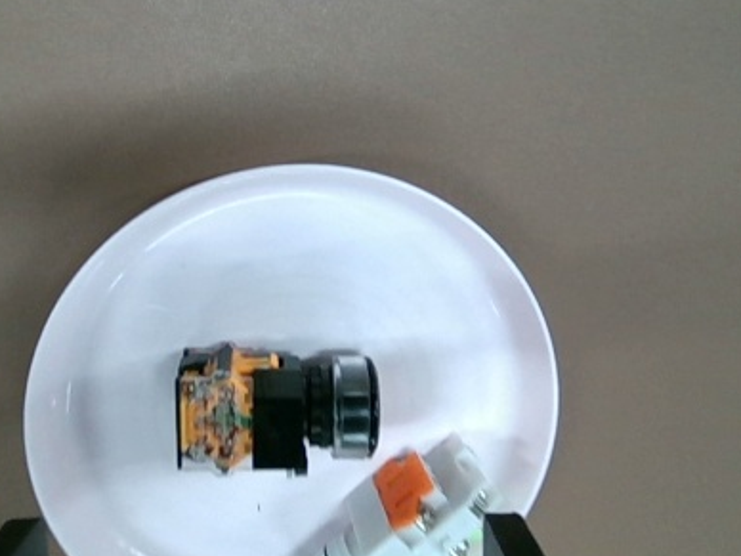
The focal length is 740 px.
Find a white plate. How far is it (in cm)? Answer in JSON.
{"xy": [272, 247], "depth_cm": 25.6}
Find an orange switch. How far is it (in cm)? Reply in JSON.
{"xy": [272, 411], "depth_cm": 24.5}
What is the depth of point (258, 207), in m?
0.251
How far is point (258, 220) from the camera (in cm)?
25.3
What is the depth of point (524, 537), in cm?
13.5
